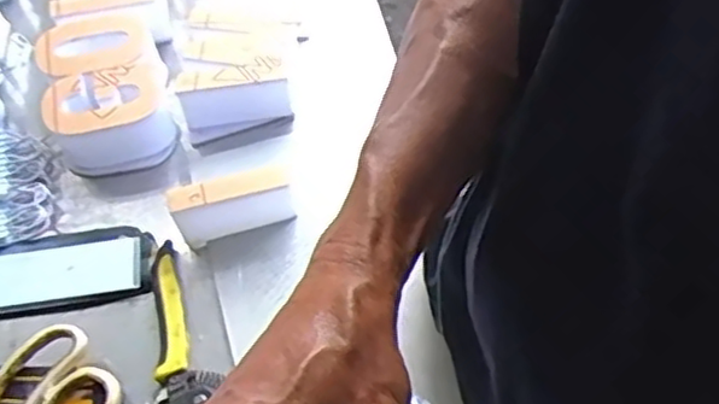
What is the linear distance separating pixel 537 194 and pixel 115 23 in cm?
43.9

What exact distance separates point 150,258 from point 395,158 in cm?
28.0

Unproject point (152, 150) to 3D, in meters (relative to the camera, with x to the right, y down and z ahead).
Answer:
(-0.154, -0.038, 0.604)

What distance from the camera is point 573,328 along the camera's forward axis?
0.30 meters

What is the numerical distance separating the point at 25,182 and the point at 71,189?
0.03 m

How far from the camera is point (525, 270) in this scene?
0.32 metres

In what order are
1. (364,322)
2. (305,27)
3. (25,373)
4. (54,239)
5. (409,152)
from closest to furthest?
(364,322) → (409,152) → (25,373) → (54,239) → (305,27)

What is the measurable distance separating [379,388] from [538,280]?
0.08 meters

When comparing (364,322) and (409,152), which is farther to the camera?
(409,152)

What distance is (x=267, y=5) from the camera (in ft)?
2.14

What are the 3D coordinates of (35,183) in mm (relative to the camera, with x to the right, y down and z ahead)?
(-236, -12, 594)

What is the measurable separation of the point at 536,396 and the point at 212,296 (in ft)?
0.92

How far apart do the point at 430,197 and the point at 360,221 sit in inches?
1.58

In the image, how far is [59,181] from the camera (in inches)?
23.88

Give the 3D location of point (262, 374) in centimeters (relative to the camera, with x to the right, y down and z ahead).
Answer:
(-3.4, 6.0, 27.2)

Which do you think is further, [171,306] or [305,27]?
[305,27]

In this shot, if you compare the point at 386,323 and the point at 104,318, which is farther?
the point at 104,318

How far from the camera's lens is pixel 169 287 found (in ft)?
1.77

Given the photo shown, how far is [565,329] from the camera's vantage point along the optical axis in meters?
0.30

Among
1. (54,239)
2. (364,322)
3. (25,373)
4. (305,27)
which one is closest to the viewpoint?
(364,322)

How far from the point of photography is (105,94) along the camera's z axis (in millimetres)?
592

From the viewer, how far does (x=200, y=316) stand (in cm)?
53.2

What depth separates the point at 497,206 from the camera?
32.5 centimetres
